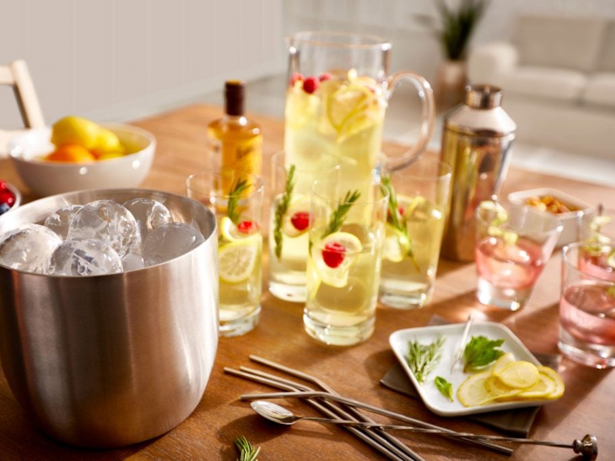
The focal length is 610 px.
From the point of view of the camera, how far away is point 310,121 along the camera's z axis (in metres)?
0.93

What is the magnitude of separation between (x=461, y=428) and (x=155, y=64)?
14.4ft

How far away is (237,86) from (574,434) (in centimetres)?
68

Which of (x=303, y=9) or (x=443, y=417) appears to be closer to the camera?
(x=443, y=417)

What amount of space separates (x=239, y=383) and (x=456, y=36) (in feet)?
17.3

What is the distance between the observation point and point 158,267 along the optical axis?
52 centimetres

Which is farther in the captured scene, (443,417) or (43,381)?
(443,417)

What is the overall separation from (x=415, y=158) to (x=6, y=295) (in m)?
0.73

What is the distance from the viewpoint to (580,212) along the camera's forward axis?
3.34 feet

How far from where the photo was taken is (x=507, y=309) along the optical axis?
0.90 metres

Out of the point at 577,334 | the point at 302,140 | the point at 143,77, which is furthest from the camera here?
the point at 143,77

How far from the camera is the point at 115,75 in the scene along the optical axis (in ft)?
13.9

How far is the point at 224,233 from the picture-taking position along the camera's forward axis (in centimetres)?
78

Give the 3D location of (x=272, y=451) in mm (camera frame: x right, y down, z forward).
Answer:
(-35, 221, 610)

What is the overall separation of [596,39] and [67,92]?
3852 millimetres

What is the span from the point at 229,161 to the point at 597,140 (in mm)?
3957

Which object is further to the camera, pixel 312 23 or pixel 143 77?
pixel 312 23

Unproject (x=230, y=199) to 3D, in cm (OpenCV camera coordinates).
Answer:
(-10, -4, 77)

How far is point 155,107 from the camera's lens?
15.4 feet

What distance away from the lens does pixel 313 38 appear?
3.36ft

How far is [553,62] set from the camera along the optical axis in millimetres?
4835

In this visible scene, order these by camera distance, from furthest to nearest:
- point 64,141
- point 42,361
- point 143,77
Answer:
point 143,77 > point 64,141 > point 42,361

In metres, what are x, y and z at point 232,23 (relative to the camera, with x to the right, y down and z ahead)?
(-0.67, -1.84, 5.40)
